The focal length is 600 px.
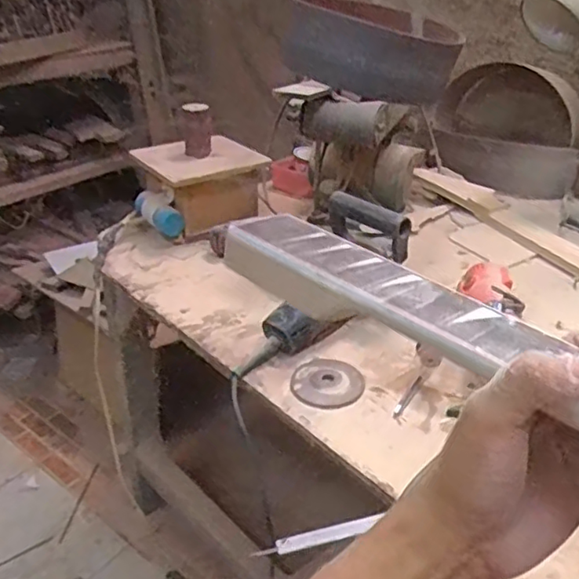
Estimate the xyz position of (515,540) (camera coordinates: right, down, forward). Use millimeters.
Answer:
(111, 122, 293)

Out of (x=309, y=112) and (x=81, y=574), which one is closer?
(x=309, y=112)

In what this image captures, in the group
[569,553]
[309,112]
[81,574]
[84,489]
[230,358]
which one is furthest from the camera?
[84,489]

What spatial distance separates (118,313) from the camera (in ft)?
3.781

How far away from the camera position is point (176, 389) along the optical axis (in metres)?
1.559

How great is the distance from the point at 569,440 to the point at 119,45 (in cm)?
185.4

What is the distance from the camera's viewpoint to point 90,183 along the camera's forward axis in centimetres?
207.4

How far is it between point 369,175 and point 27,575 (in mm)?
1099

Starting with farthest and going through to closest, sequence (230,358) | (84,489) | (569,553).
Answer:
(84,489)
(230,358)
(569,553)

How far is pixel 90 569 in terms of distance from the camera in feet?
4.259

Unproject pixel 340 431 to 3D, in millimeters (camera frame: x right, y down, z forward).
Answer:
(56, 156, 658)

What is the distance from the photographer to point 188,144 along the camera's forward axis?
1063 mm

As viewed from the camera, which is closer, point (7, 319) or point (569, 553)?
point (569, 553)

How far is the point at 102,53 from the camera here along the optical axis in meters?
1.809

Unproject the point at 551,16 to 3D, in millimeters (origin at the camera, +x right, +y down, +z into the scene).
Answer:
(446, -466, 1014)

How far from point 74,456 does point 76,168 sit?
96.1cm

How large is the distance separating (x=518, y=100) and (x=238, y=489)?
1.086 m

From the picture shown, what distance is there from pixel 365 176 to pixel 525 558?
866 mm

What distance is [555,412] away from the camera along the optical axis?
0.270 metres

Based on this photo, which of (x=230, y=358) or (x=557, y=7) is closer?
(x=230, y=358)

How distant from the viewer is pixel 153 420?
133.9cm

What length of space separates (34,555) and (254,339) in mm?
897

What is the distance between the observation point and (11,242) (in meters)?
1.992
